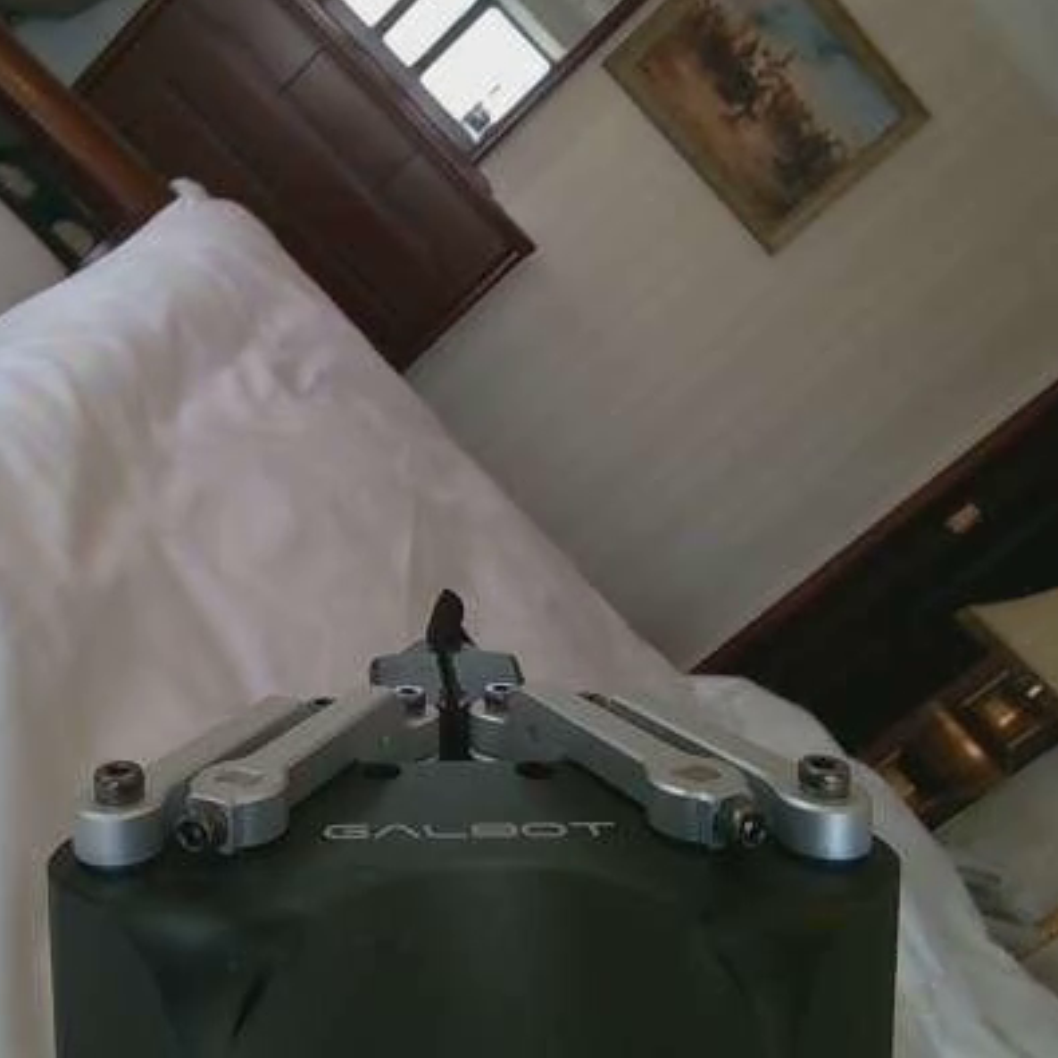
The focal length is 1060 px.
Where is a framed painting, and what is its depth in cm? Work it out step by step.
Position in the image: (753, 68)
Edges: (684, 151), (847, 11)
Apparent size = √((847 - 684)² + (151 - 11)²) = 215 px
Actual size ≈ 60.4 cm
Distance = focal length × actual size / apparent size = 1060 × 60.4 / 215 = 297.8 cm
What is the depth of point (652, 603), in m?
3.643
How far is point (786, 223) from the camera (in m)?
3.271
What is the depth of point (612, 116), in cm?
319.4
